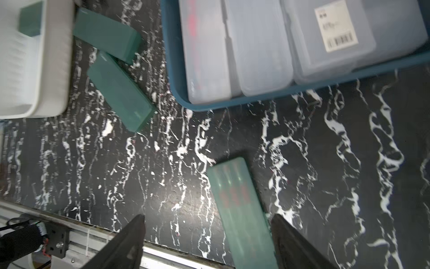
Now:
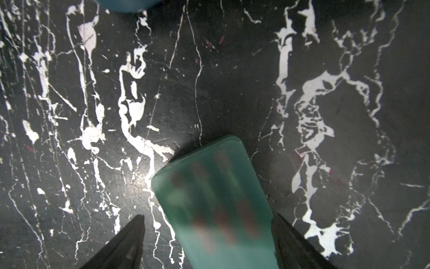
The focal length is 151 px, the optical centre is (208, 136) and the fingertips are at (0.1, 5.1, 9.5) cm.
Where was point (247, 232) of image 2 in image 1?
[244, 199]
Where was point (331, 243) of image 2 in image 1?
[290, 220]
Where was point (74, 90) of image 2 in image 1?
[179, 132]
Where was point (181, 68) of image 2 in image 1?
[223, 128]
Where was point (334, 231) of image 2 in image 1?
[291, 213]
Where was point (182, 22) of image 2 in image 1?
[226, 112]
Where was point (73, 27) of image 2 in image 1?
[184, 109]
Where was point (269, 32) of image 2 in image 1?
[258, 118]
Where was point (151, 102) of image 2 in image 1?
[209, 140]
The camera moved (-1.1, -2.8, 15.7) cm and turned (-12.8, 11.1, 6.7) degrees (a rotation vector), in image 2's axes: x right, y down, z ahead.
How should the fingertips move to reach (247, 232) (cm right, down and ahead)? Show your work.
Same point in image 1: (244, 199)
Lens distortion: small
Without the rotation = (244, 199) rotated by (12.8, -11.1, -6.7) degrees = (217, 158)
Parallax in y = 158 - 232 = -74 px
Pixels from centre = 158 - 136 = 22 px
Depth = (focal length * move down - pixels from centre * move ahead) / parallax = (151 * (-2.8) - 22 * 15.7) / (-74) = (-422.8 - 345.4) / (-74) = -768.2 / (-74) = 10.4 cm
Right of the camera ≈ 2.7 cm
Down from the camera ≈ 6.2 cm
From the fingertips = (right, down, depth) - fingertips = (2.7, 6.2, 10.4) - (0.1, 5.1, 9.5) = (2.6, 1.1, 0.9) cm
Between the fingers? maybe
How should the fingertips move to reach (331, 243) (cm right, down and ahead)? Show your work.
Same point in image 1: (290, 220)
Lens distortion: small
Without the rotation = (290, 220) rotated by (12.8, -11.1, -6.7) degrees = (256, 169)
Parallax in x = 256 - 331 = -75 px
Pixels from centre = 256 - 208 = 48 px
Depth = (focal length * move right - pixels from centre * move ahead) / parallax = (151 * (-1.1) - 48 * 15.7) / (-75) = (-166.1 - 753.6) / (-75) = -919.7 / (-75) = 12.3 cm
Right of the camera ≈ 10.1 cm
Down from the camera ≈ 8.2 cm
From the fingertips = (right, down, depth) - fingertips = (10.1, 8.2, 12.3) - (0.1, 5.1, 9.5) = (10.0, 3.1, 2.8) cm
Between the fingers? no
